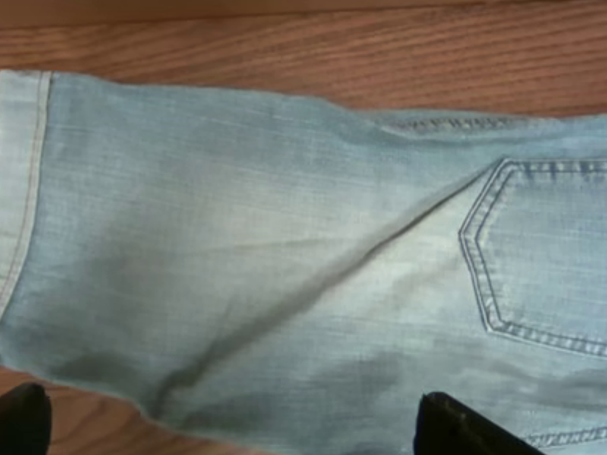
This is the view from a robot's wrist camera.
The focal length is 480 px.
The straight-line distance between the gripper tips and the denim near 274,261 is 22.4 centimetres.
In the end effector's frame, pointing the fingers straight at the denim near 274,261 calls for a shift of 2.6 centimetres to the right and 7.9 centimetres down.
